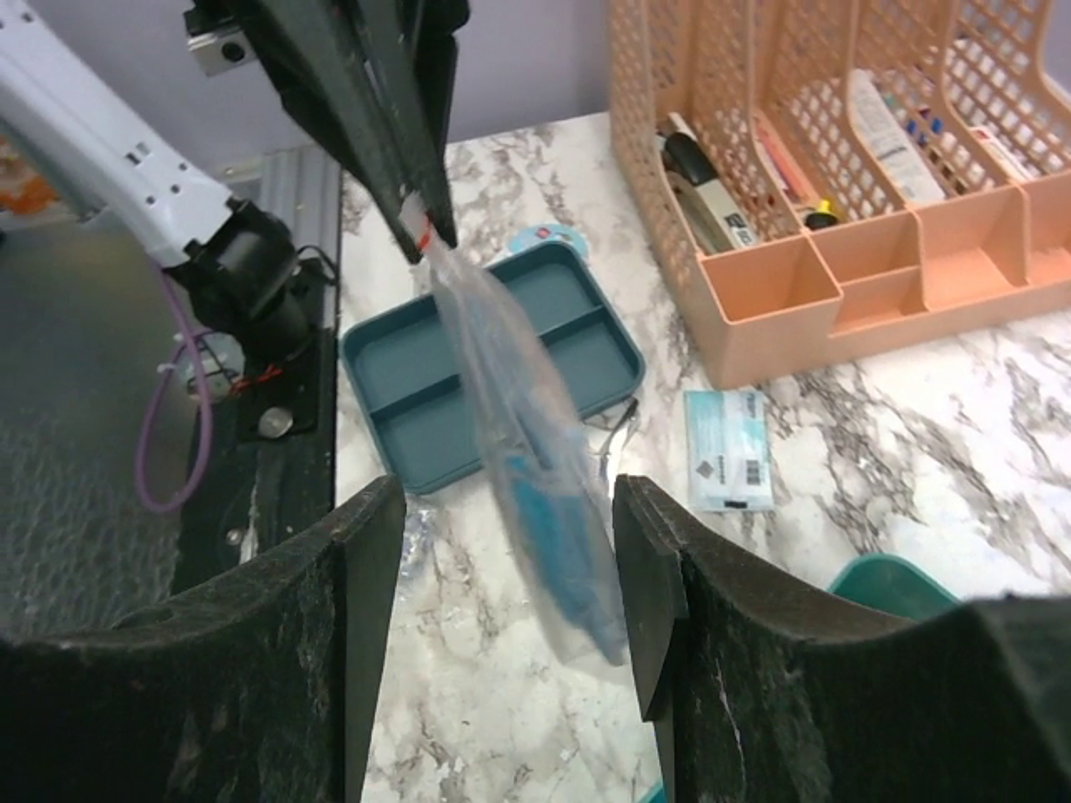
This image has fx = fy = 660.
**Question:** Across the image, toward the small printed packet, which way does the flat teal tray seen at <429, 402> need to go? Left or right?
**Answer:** right

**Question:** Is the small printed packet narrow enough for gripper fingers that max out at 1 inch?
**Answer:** no

